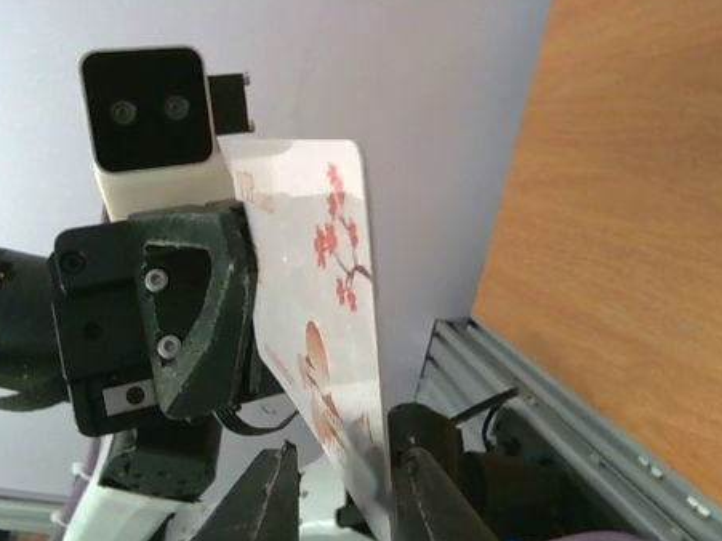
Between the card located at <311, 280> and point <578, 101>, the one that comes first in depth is the card located at <311, 280>.
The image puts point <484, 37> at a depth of 68 cm.
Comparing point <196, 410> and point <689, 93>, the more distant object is point <689, 93>.
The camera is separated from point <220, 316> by 15 cm.
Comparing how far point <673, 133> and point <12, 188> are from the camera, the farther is point <12, 188>.
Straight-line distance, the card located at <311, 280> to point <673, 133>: 38 cm.
